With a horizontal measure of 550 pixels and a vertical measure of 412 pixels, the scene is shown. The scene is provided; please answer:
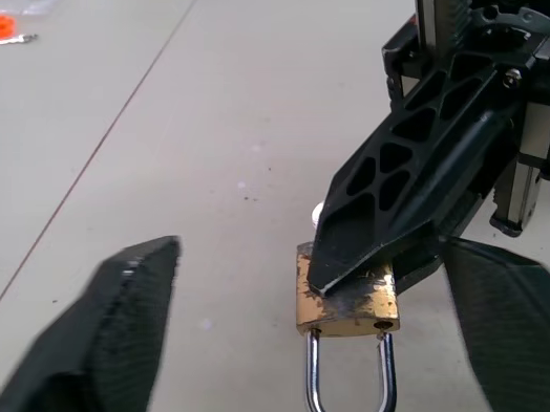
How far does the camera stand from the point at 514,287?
0.232 feet

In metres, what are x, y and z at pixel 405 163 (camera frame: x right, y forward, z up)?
(0.032, 0.102, 0.010)

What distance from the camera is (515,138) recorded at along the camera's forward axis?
0.12m

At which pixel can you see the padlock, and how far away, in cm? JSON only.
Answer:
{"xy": [346, 299], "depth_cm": 9.5}

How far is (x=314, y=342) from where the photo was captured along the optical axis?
9.9 cm

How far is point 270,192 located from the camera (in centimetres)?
23.4

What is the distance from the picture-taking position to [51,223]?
0.22 meters

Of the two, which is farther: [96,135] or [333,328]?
[96,135]

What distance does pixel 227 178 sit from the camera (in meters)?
0.24

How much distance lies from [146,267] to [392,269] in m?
0.06

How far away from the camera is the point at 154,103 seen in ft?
0.99

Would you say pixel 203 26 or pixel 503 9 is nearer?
pixel 503 9

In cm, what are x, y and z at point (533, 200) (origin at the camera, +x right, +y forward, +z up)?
(8.7, 13.9, 0.2)

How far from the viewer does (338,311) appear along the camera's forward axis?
0.10 m

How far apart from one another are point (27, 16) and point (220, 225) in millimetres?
355

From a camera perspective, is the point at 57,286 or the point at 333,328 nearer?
the point at 333,328

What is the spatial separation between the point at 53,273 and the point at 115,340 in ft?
0.52

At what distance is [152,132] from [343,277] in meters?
0.21
